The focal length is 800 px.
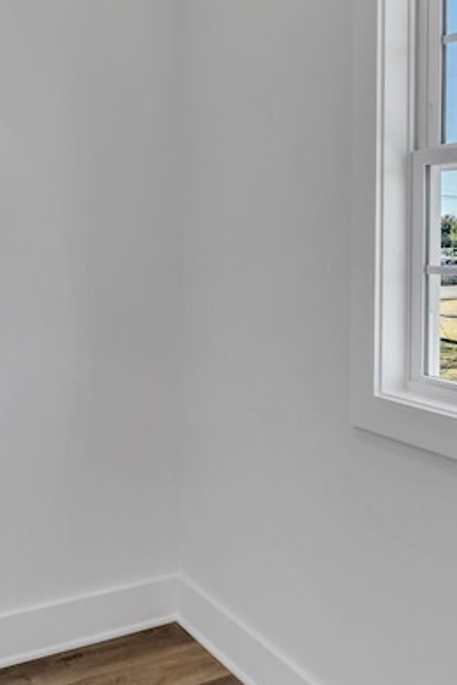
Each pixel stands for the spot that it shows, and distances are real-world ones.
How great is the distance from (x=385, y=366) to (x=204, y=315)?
83 centimetres

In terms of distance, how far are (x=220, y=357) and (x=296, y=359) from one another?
1.31 feet

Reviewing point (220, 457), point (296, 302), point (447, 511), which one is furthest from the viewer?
point (220, 457)

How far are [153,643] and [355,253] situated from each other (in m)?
1.50

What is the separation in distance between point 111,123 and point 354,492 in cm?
136

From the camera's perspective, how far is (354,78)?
1.97 m

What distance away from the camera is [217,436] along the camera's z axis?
105 inches

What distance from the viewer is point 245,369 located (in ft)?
8.21

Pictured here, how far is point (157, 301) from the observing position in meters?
2.75

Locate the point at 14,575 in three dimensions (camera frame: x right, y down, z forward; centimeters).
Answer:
(-68, 71, 258)

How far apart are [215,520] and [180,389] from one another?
1.47ft

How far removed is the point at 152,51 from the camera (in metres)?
2.59

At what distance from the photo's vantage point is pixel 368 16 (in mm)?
1896

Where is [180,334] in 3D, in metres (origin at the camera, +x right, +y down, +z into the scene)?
(-0.18, -0.04, 2.82)

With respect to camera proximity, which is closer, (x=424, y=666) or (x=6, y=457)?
(x=424, y=666)

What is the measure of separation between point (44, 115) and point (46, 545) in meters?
1.38

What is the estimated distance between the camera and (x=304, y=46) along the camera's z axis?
2121mm

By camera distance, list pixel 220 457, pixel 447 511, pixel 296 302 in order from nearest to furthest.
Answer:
pixel 447 511, pixel 296 302, pixel 220 457

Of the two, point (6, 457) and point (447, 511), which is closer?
point (447, 511)

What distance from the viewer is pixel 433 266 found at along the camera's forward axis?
6.50 feet

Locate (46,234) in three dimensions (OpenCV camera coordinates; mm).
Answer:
(-583, -351, 2479)

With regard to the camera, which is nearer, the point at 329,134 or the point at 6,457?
the point at 329,134

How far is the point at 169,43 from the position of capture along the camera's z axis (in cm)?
263
